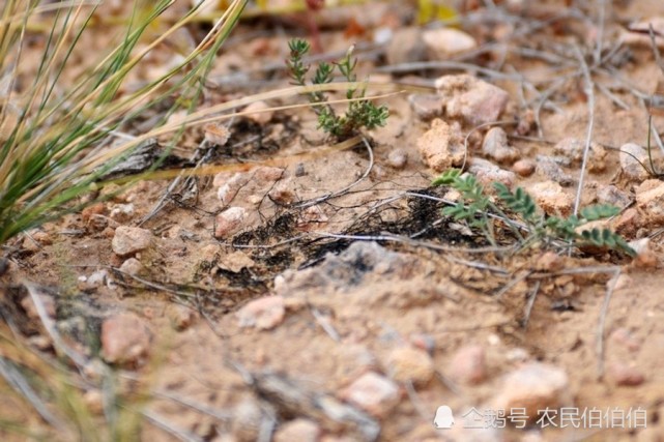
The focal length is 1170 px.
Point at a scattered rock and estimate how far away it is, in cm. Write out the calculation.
Position in the image: (533, 389)
Opposite edges: (494, 398), (568, 383)
Size in the image = √((568 − 494)² + (398 − 383)²) = 76 px
Actual size ≈ 2.6 cm
Depth = focal length × actual size / size in the image = 1170 × 2.6 / 76 = 40.0 cm
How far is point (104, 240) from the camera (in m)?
0.512
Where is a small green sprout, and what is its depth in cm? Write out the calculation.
Position in the image: (526, 216)
Opposite edges: (433, 183), (634, 252)
Size in the image = √((634 − 433)² + (252 − 183)²) = 213 px
Actual size ≈ 8.6 cm
Depth = focal length × actual size / size in the image = 1170 × 8.6 / 213 = 47.2 cm
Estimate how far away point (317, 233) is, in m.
0.499
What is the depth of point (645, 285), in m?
0.462
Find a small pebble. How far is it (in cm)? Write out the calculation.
Position in the image: (373, 394)
Opposite edges: (344, 389), (399, 399)
Size in the image = √((399 − 344)² + (399 − 389)²) = 56 px
Actual size ≈ 2.0 cm
Depth = focal length × actual size / size in the image = 1170 × 2.0 / 56 = 41.8 cm
